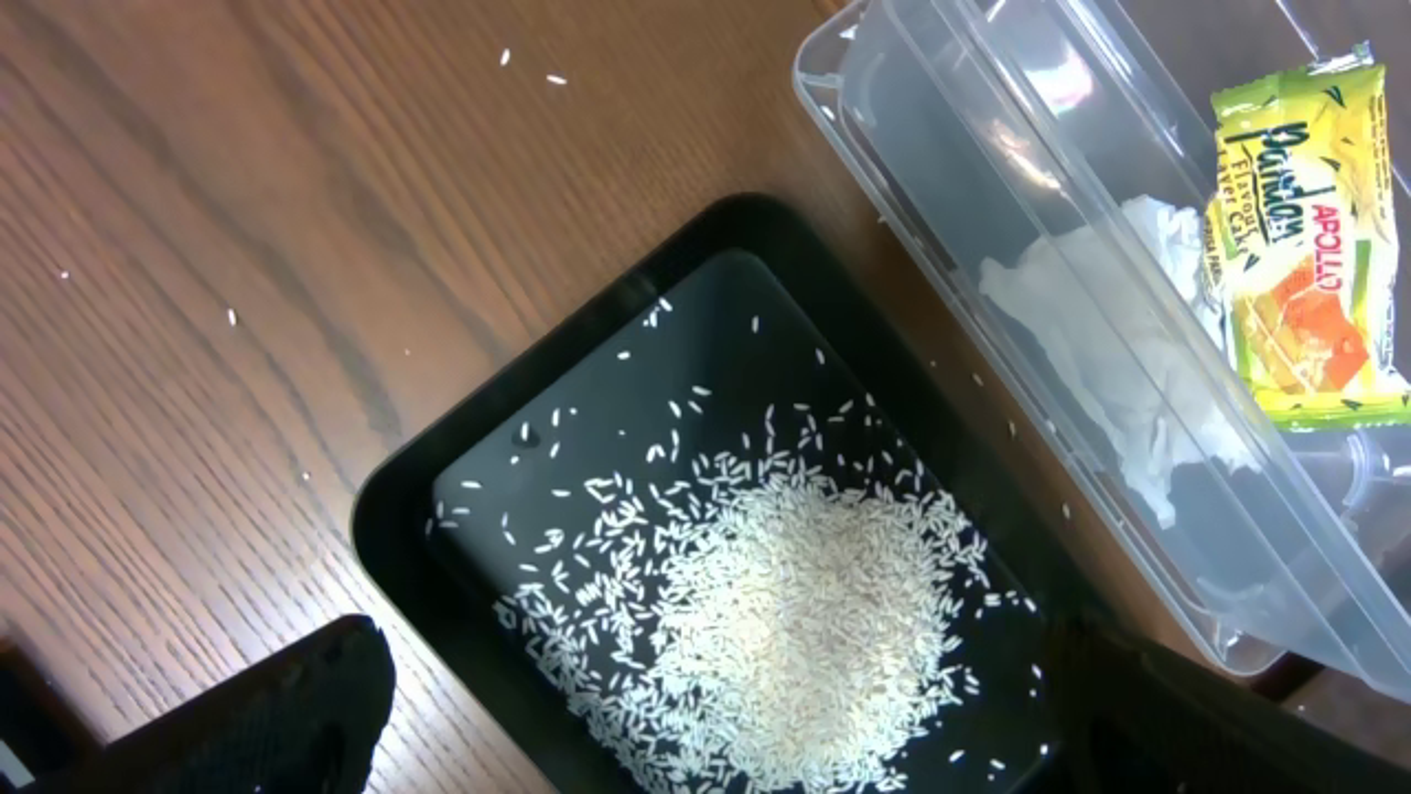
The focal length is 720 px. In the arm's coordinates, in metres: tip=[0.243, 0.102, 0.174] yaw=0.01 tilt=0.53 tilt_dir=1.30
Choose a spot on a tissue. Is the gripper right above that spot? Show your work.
Tissue: at (1125, 376)
Spot straight below the gripper: (632, 510)
Gap right in the picture ≈ 0.164 m
Gap up in the picture ≈ 0.050 m
Picture right, in the arm's axes = (cos(yaw), sin(yaw)) = (cos(0.01), sin(0.01)) = (1.000, 0.010)
Picture up, in the arm's axes = (-sin(yaw), cos(yaw)) = (-0.010, 1.000)
Move = gap right × picture right + gap up × picture up = 0.164 × (1.000, 0.010) + 0.050 × (-0.010, 1.000) = (0.164, 0.052) m
New position = tip + move = (0.243, 0.102) + (0.164, 0.052) = (0.407, 0.154) m
Length of the move = √(0.164² + 0.052²) = 0.172 m
Lined up (within 0.02 m)? 0.172 ≥ 0.02, so no
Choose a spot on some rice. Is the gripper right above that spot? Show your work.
Rice: at (805, 607)
Spot straight below the gripper: (632, 510)
Gap right in the picture ≈ 0.067 m
Gap up in the picture ≈ -0.038 m
Picture right, in the arm's axes = (cos(yaw), sin(yaw)) = (cos(0.01), sin(0.01)) = (1.000, 0.010)
Picture up, in the arm's axes = (-sin(yaw), cos(yaw)) = (-0.010, 1.000)
Move = gap right × picture right + gap up × picture up = 0.067 × (1.000, 0.010) + (-0.038) × (-0.010, 1.000) = (0.067, -0.037) m
New position = tip + move = (0.243, 0.102) + (0.067, -0.037) = (0.310, 0.065) m
Length of the move = √(0.067² + (-0.037)²) = 0.077 m
Lined up (within 0.02 m)? 0.077 ≥ 0.02, so no
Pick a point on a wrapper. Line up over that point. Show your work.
Wrapper: at (1312, 245)
Spot straight below the gripper: (632, 510)
Gap right in the picture ≈ 0.240 m
Gap up in the picture ≈ 0.099 m
Picture right, in the arm's axes = (cos(yaw), sin(yaw)) = (cos(0.01), sin(0.01)) = (1.000, 0.010)
Picture up, in the arm's axes = (-sin(yaw), cos(yaw)) = (-0.010, 1.000)
Move = gap right × picture right + gap up × picture up = 0.240 × (1.000, 0.010) + 0.099 × (-0.010, 1.000) = (0.239, 0.101) m
New position = tip + move = (0.243, 0.102) + (0.239, 0.101) = (0.482, 0.203) m
Length of the move = √(0.239² + 0.101²) = 0.259 m
Already lined up (within 0.02 m)? 0.259 ≥ 0.02, so no
